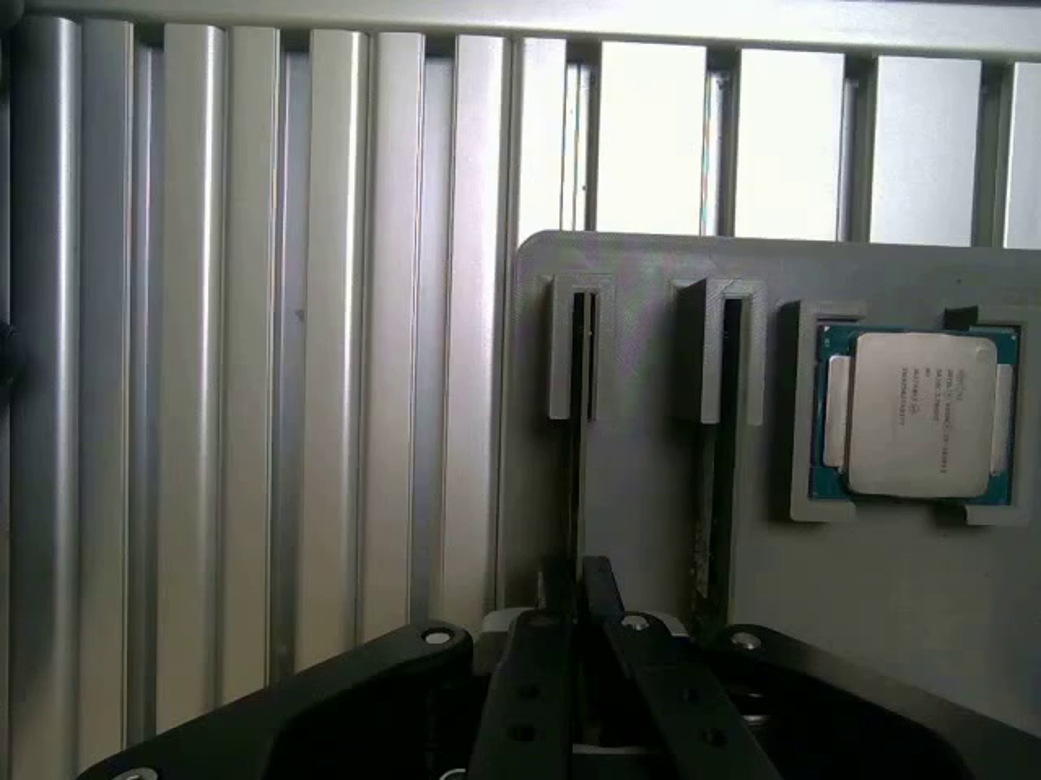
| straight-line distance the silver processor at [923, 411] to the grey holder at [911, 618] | 0.061 m |
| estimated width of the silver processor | 0.038 m |
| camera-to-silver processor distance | 0.161 m |
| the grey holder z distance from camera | 0.177 m |
